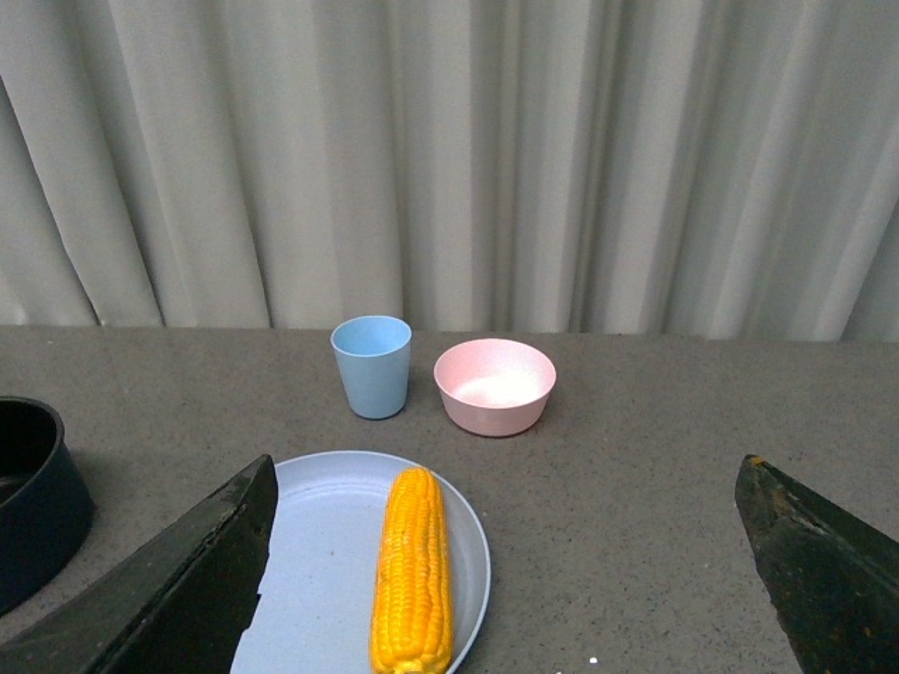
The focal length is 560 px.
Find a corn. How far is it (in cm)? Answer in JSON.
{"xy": [410, 642], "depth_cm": 30.6}
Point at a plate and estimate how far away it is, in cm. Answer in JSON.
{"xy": [316, 589], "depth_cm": 38.8}
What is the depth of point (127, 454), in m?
0.52
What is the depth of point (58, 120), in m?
0.57
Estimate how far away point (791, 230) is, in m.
0.65
